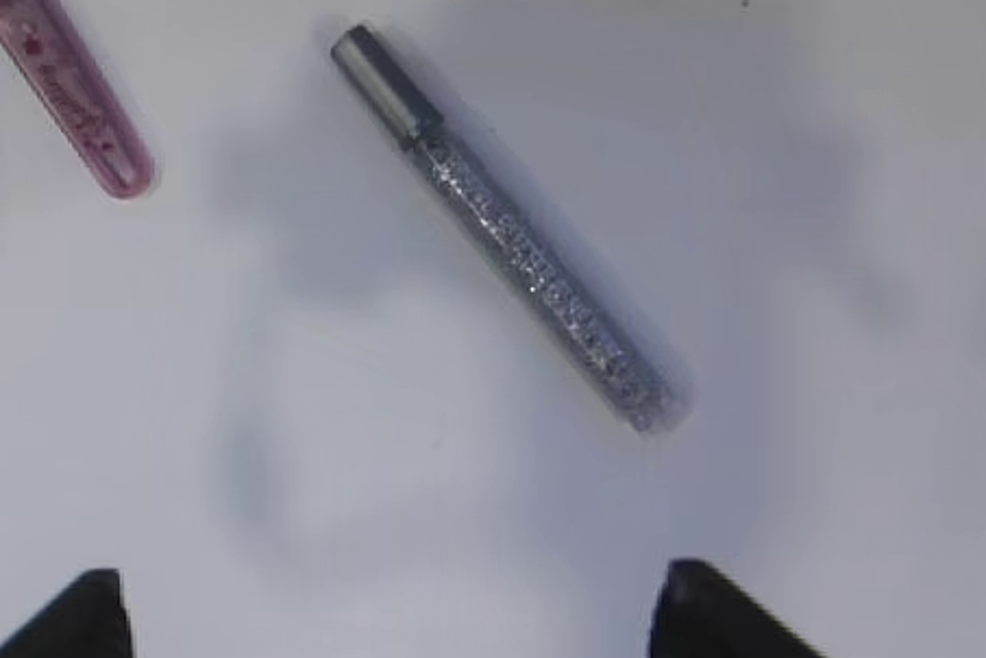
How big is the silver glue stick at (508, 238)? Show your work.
True span ~ 13.1 cm
Edge pixels: (340, 37), (664, 425)
Apparent span = sqrt((664 - 340)**2 + (425 - 37)**2) = 505 px
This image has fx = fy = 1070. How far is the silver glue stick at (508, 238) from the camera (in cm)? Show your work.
Depth = focal length * true span / apparent span = 1070 * 13.1 / 505 = 27.8 cm
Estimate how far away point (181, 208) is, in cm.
29.0
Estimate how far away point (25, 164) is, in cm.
29.1
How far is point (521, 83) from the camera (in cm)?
28.2
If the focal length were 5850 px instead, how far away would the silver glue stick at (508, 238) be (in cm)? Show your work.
Depth = focal length * true span / apparent span = 5850 * 13.1 / 505 = 151.8 cm
